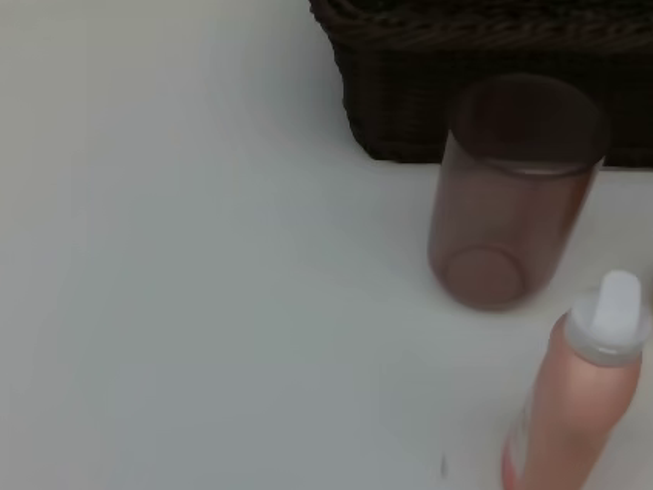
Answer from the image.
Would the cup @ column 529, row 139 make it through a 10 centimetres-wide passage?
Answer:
Yes
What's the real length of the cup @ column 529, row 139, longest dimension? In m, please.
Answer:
My estimate is 0.111 metres.
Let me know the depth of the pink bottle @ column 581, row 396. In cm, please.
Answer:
It's about 33.4 centimetres away.
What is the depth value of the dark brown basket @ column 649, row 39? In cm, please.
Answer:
44.2 centimetres or so.
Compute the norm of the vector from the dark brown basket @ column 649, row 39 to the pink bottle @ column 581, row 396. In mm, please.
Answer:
204 millimetres
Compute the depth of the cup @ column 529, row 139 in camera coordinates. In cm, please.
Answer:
Maybe 40.1 centimetres.
